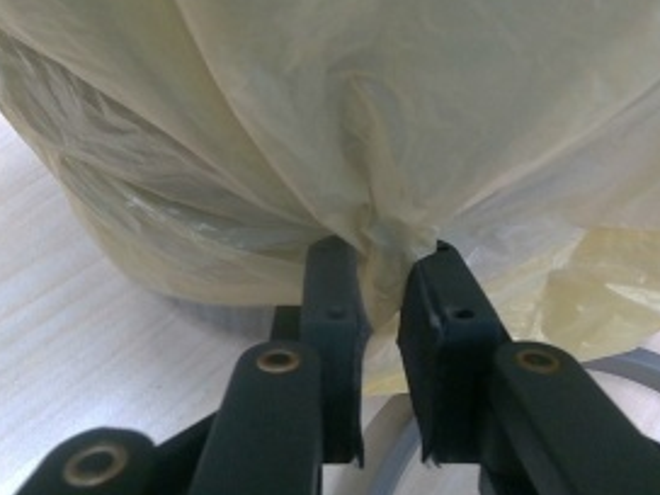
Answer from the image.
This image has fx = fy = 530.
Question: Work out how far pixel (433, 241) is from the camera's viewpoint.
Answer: 10.0 centimetres.

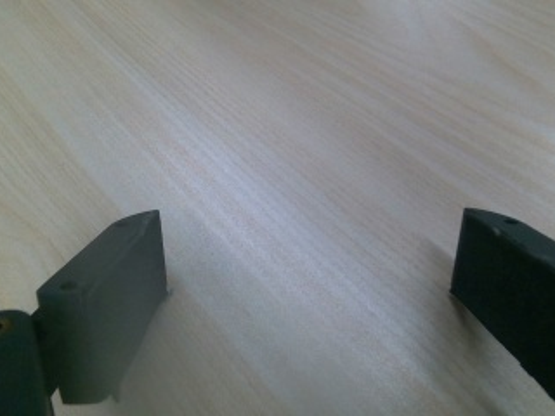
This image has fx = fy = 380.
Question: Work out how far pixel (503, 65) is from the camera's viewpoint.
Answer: 14.3 centimetres.

